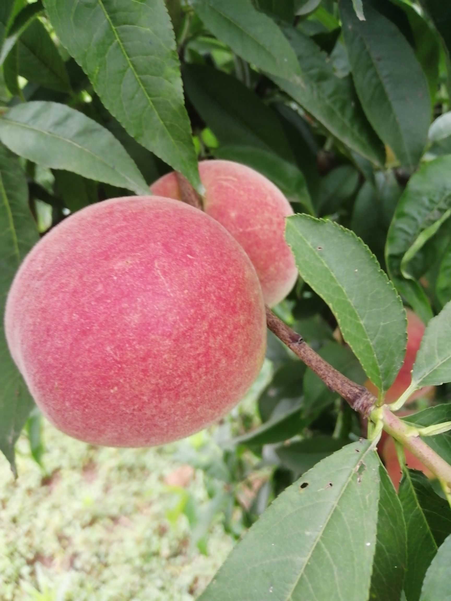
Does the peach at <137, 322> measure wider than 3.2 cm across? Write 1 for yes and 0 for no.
1
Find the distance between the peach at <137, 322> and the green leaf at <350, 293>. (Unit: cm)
6.8 cm
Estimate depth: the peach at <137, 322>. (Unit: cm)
21.7 cm
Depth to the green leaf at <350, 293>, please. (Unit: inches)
8.8 in
